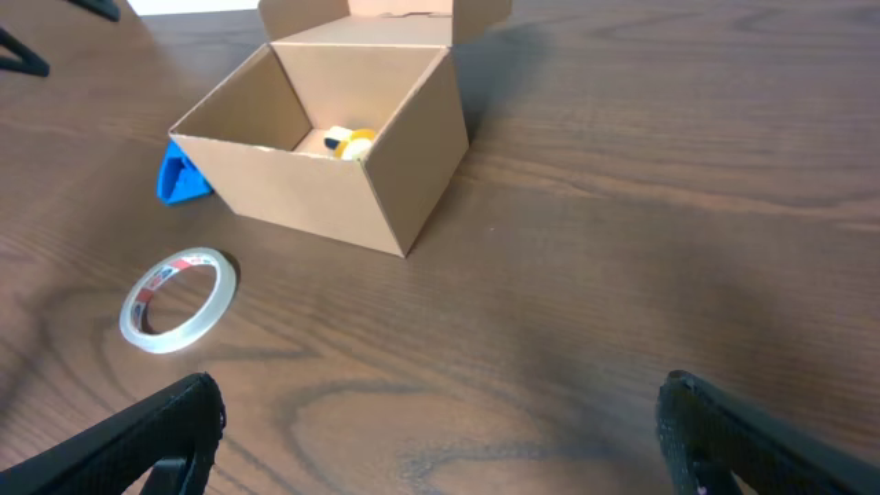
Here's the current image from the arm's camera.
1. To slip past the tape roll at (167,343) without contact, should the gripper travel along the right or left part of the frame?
Right.
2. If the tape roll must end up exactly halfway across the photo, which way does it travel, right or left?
Right.
